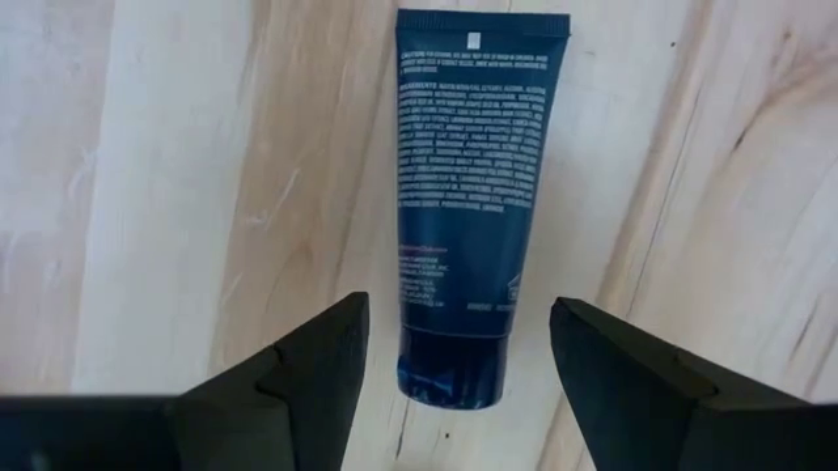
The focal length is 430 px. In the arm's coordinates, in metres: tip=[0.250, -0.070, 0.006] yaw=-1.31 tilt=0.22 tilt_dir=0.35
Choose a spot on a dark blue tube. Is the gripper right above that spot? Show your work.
Dark blue tube: pixel (478, 58)
Going straight down, the gripper lands at: (460, 309)
Error right in the picture ≈ 0.004 m
Error up in the picture ≈ 0.064 m
Picture right, in the arm's axes = (cos(yaw), sin(yaw)) = (cos(-1.31), sin(-1.31)) = (0.258, -0.966)
Picture up, in the arm's axes = (-sin(yaw), cos(yaw)) = (0.966, 0.258)
Move = error right × picture right + error up × picture up = 0.004 × (0.258, -0.966) + 0.064 × (0.966, 0.258) = (0.063, 0.013) m
New position = tip + move = (0.250, -0.070) + (0.063, 0.013) = (0.313, -0.057) m
Length of the move = √(0.063² + 0.013²) = 0.064 m
Lined up (within 0.02 m)? 0.064 ≥ 0.02, so no
